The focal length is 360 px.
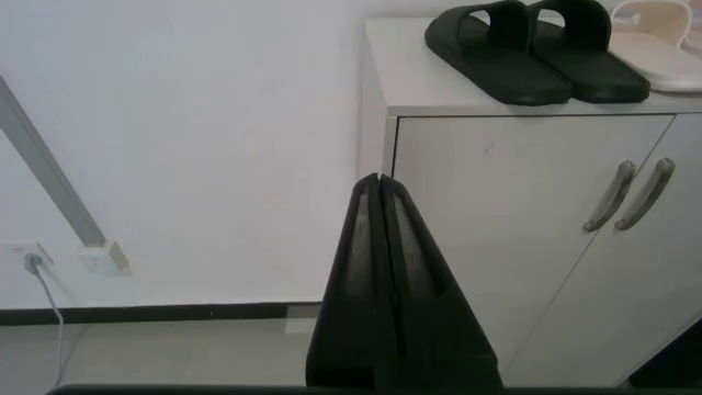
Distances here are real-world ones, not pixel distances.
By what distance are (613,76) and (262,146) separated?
453mm

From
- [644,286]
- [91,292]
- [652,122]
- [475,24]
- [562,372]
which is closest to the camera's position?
[652,122]

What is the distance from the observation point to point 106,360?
0.780 metres

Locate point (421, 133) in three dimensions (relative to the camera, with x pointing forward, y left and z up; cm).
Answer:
(27.5, -5.7, 5.2)

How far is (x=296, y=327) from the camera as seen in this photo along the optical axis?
841 millimetres

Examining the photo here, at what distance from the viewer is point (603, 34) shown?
0.318 metres

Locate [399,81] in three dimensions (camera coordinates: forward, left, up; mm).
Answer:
(289, -42, 97)

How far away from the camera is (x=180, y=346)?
0.805m

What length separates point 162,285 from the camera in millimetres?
771

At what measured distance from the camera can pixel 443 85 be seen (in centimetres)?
28.6

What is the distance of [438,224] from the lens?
342mm

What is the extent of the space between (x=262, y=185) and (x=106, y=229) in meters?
0.316

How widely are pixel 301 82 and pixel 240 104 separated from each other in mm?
96

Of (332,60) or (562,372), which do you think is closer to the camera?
(332,60)

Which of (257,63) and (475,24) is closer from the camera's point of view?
(475,24)

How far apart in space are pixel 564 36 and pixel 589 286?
29.2 cm

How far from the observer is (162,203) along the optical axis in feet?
2.070

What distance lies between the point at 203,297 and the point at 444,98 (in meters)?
0.730

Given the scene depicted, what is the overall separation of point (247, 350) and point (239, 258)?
0.233 metres

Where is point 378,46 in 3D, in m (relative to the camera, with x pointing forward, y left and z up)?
(0.359, -0.031, 0.156)

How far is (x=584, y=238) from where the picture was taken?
37.2 cm

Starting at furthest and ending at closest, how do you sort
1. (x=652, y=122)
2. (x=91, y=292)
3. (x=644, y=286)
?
(x=91, y=292), (x=644, y=286), (x=652, y=122)
